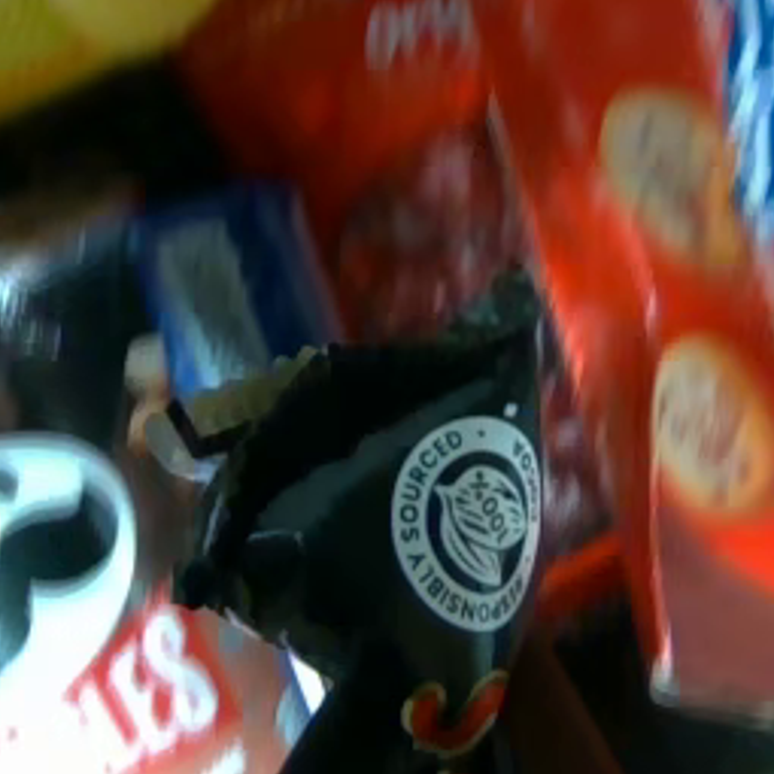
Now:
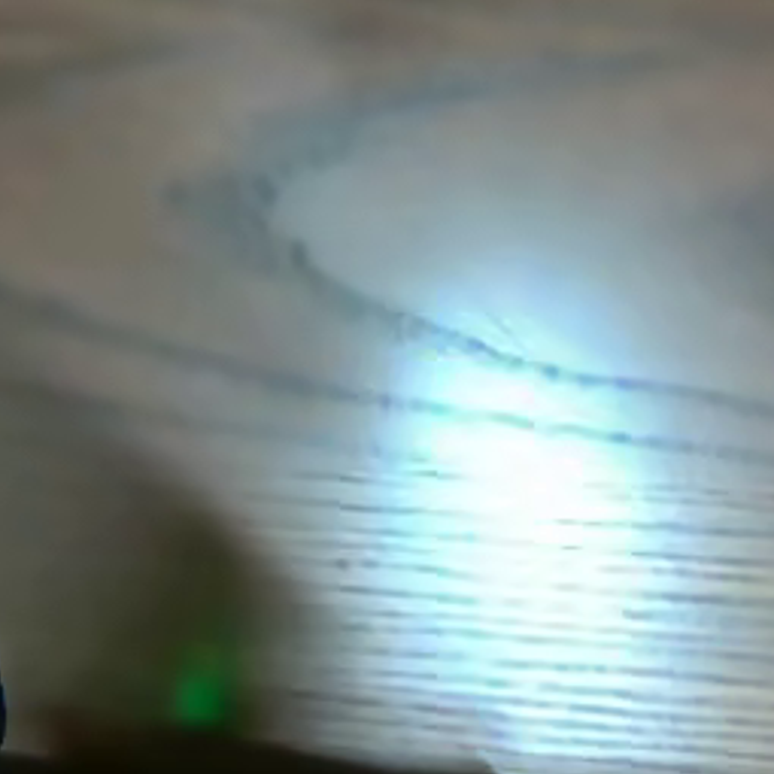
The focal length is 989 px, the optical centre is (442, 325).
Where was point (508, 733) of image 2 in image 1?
out of view
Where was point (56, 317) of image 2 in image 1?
out of view
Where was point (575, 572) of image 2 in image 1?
out of view
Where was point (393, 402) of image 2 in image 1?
out of view
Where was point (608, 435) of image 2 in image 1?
out of view
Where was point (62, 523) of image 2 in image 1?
out of view
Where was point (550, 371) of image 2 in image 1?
out of view
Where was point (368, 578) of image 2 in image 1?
out of view
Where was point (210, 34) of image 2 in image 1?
out of view
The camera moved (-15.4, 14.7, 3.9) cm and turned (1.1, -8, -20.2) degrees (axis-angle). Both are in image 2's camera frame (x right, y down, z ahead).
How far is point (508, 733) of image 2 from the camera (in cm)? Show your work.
Match in image 1: out of view, so can't triangulate
Depth ~ 26.0 cm
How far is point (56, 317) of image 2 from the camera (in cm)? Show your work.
Match in image 1: out of view, so can't triangulate
Depth ~ 22.2 cm
